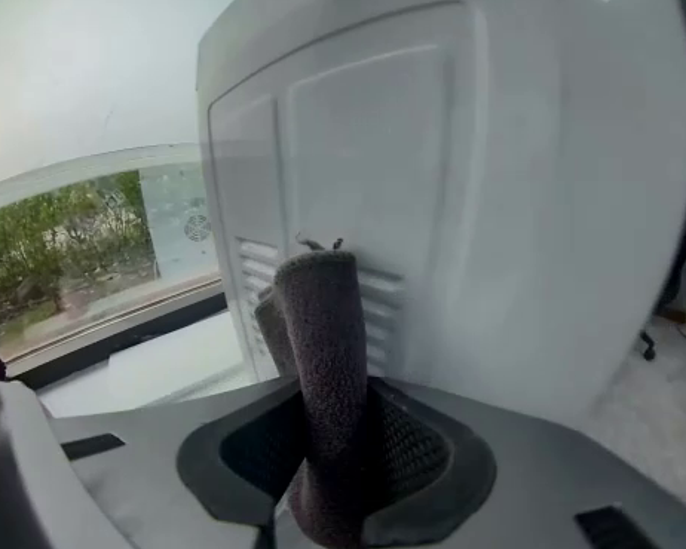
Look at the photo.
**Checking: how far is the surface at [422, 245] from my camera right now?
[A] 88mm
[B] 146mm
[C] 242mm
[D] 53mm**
A

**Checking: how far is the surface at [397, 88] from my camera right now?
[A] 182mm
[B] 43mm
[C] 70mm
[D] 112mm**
C

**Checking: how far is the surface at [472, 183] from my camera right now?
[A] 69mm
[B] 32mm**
A

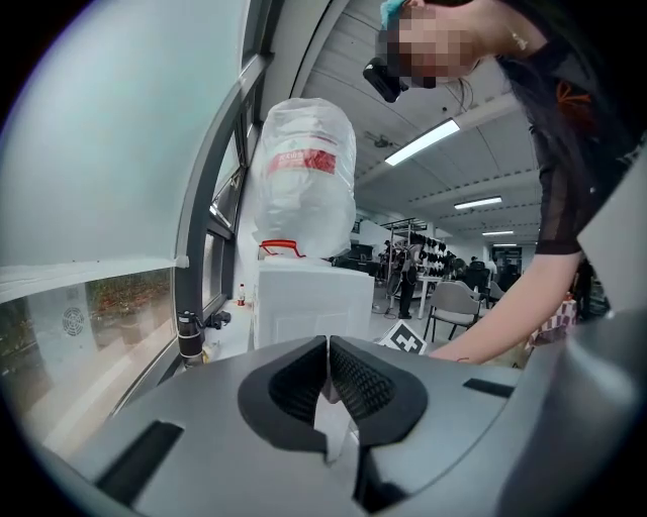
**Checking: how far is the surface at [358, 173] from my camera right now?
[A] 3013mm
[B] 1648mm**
A

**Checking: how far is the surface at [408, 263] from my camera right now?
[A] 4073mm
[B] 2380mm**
B

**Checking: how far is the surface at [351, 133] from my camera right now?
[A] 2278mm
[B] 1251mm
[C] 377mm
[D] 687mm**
C

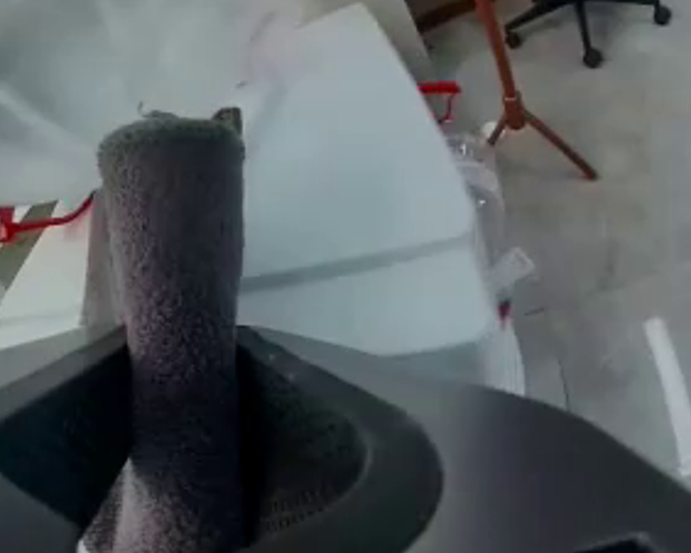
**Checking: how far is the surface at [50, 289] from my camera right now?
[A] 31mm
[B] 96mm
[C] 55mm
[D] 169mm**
D

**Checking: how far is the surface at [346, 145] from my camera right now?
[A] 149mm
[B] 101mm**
A

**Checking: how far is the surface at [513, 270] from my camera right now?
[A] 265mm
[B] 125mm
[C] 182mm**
A

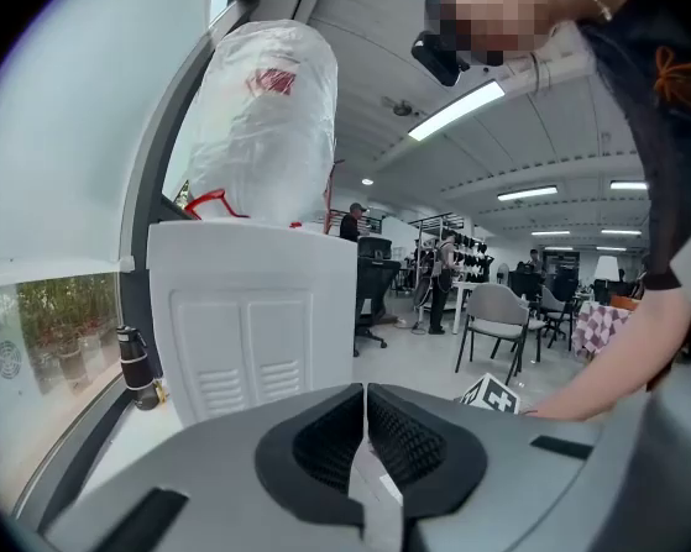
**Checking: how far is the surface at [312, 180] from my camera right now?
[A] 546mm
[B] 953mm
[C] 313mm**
C

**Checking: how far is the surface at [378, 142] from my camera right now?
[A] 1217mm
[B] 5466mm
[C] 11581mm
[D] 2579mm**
D

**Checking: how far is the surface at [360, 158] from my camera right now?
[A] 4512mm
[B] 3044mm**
B

